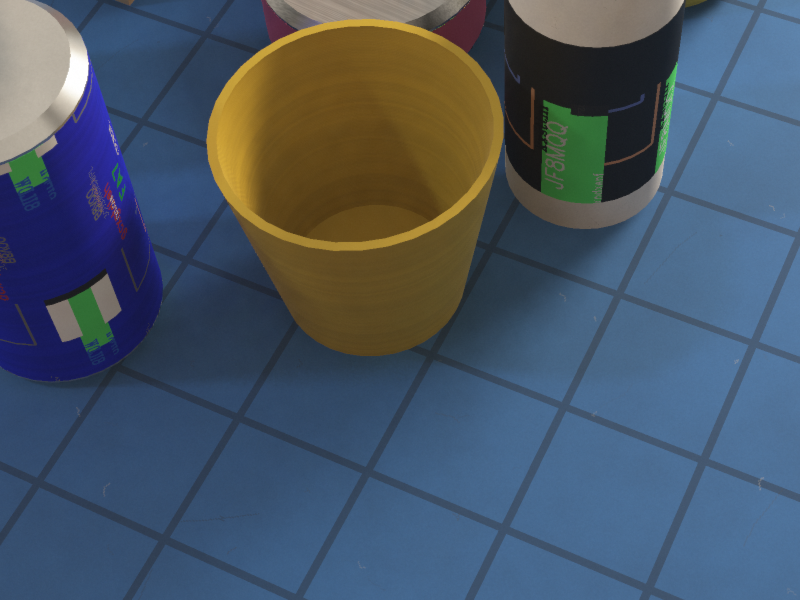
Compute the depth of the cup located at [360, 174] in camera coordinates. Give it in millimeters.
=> ~539 mm.
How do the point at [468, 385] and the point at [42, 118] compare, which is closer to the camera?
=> The point at [42, 118].
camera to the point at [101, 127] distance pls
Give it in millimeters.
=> ~454 mm.
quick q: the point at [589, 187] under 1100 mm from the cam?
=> Yes.
